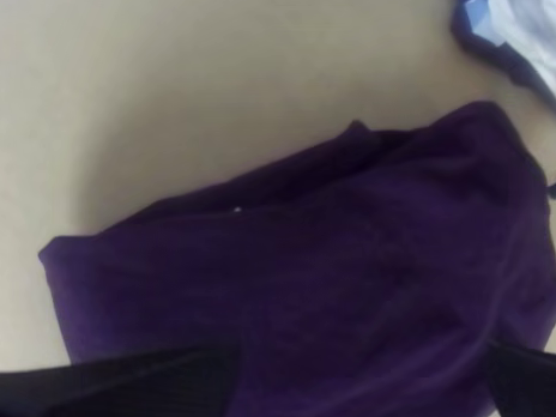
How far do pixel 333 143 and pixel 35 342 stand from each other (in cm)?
20.3

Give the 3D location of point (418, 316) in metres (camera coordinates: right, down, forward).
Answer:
(0.068, 0.053, 0.189)

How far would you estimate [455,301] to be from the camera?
20.3 cm

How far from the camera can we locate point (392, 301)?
7.24 inches

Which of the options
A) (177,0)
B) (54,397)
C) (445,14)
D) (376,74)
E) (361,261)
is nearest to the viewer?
(54,397)

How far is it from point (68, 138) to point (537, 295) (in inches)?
12.13

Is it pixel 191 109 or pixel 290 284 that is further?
pixel 191 109

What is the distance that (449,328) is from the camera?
0.195 meters

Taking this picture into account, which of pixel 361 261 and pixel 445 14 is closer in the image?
pixel 361 261

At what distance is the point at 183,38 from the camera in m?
0.248

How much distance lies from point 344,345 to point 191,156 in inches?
5.27

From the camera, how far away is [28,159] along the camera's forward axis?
0.200m

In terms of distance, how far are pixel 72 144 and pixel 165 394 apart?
0.597 ft

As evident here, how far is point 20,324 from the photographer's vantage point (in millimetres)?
179

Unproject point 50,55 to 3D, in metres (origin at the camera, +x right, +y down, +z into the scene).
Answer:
(-0.144, -0.095, 0.217)

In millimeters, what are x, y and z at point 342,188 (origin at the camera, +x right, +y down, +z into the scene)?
(32, -10, 208)

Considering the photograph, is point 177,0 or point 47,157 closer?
point 47,157

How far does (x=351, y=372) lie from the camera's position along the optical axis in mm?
161

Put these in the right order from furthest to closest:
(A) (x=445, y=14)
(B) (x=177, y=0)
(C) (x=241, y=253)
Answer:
(A) (x=445, y=14), (B) (x=177, y=0), (C) (x=241, y=253)

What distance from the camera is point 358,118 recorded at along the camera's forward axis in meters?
0.276

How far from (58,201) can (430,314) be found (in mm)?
205

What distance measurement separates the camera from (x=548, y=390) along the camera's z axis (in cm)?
6.4

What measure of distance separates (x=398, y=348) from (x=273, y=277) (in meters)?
0.068
